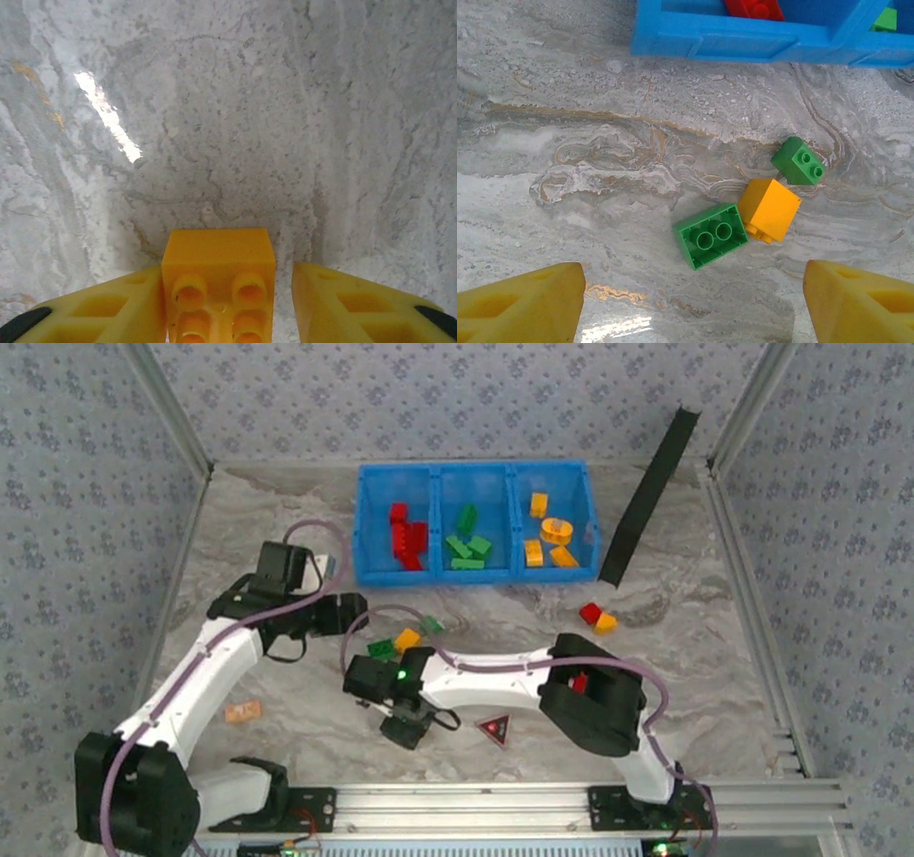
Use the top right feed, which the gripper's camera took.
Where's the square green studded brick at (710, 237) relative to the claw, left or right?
Right
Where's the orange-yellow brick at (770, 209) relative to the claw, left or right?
Right
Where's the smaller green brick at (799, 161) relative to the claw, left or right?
Right
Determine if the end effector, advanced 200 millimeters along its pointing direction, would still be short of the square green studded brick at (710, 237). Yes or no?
No
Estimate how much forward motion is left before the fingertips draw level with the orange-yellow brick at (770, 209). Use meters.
About 0.108 meters
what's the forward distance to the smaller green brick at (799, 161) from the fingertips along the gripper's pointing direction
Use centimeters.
About 13.6 centimeters
